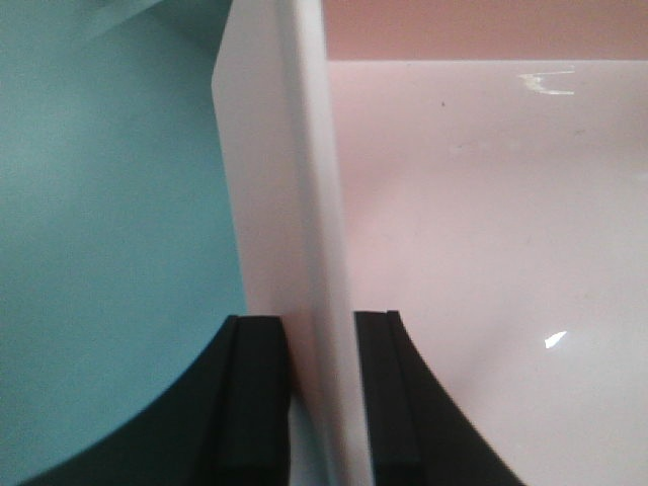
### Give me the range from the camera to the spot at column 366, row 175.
21.5cm

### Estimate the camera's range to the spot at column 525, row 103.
23.9cm

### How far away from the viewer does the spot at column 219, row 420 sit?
7.5cm

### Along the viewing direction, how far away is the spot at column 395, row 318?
9.9cm

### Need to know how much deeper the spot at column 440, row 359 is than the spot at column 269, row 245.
8.4cm

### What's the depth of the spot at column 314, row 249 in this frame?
8.5cm

